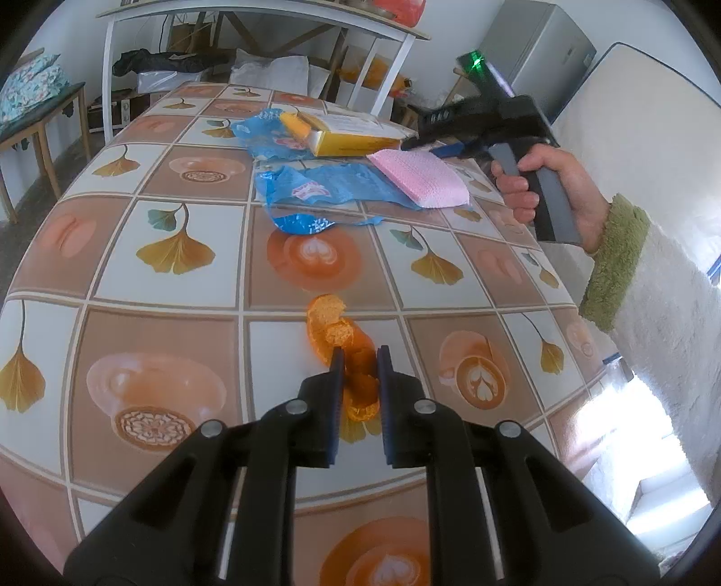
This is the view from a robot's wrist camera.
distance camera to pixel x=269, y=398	0.117 m
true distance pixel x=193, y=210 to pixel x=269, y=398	0.143 m
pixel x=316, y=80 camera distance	1.149 m
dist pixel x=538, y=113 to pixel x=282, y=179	0.225 m
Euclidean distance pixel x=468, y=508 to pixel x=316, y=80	1.612 m
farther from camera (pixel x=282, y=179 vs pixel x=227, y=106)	pixel x=227, y=106
